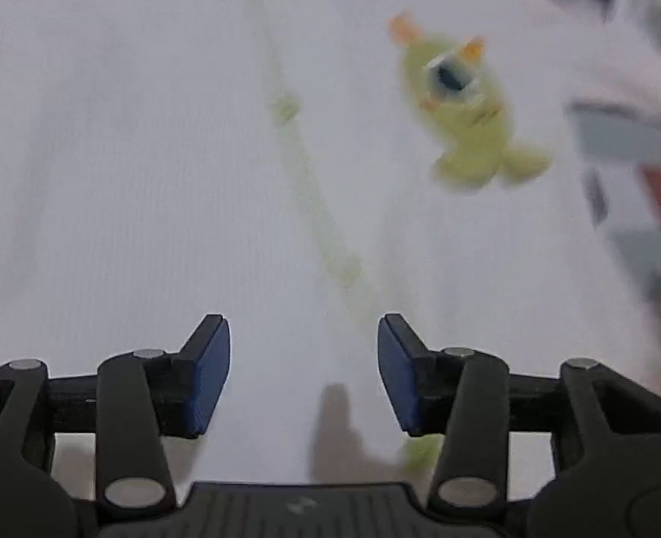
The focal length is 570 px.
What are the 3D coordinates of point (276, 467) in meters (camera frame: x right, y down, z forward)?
(-0.023, 0.087, 0.238)

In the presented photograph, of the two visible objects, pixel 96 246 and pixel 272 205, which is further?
pixel 272 205

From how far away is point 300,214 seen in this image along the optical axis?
12.22 inches

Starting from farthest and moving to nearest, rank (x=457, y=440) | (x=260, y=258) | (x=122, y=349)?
(x=260, y=258) > (x=122, y=349) > (x=457, y=440)

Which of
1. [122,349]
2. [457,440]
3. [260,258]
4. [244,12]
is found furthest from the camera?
[244,12]

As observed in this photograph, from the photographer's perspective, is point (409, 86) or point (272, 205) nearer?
point (272, 205)

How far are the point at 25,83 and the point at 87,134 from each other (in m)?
0.048

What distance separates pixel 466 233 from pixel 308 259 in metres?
0.118

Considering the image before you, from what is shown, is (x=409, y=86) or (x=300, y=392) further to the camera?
(x=409, y=86)

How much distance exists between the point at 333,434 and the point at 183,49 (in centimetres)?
23.8

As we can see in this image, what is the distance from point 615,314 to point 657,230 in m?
0.160

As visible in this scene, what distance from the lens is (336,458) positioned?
9.96 inches

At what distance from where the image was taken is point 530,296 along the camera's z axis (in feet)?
1.186

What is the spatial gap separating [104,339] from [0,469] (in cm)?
17.7

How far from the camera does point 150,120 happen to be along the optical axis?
0.290m

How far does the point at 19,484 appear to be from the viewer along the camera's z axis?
6.1 centimetres

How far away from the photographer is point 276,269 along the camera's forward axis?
0.941 ft

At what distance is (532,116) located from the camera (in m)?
0.470

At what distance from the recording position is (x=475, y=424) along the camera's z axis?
84 mm

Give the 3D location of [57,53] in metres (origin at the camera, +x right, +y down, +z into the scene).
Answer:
(-0.152, -0.120, 0.278)

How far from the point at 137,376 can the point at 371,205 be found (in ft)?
0.828

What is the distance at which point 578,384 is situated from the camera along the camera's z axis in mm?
94

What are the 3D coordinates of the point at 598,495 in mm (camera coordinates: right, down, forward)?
(35, 29, 64)
